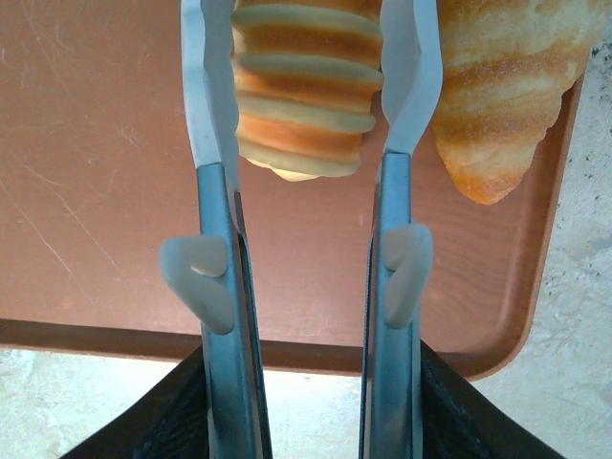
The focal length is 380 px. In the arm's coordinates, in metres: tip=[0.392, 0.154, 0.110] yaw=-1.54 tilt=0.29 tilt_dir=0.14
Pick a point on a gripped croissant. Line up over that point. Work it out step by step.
Gripped croissant: at (306, 105)
Spot straight below the gripper: (318, 255)
Gap right in the picture ≈ -0.003 m
Gap up in the picture ≈ 0.068 m
Picture right, in the arm's axes = (cos(yaw), sin(yaw)) = (cos(-1.54), sin(-1.54)) = (0.031, -1.000)
Picture up, in the arm's axes = (-sin(yaw), cos(yaw)) = (1.000, 0.031)
Move = gap right × picture right + gap up × picture up = -0.003 × (0.031, -1.000) + 0.068 × (1.000, 0.031) = (0.068, 0.005) m
New position = tip + move = (0.392, 0.154) + (0.068, 0.005) = (0.460, 0.159) m
Length of the move = √(0.068² + 0.005²) = 0.068 m
Lined up already (within 0.02 m)? 0.068 ≥ 0.02, so no
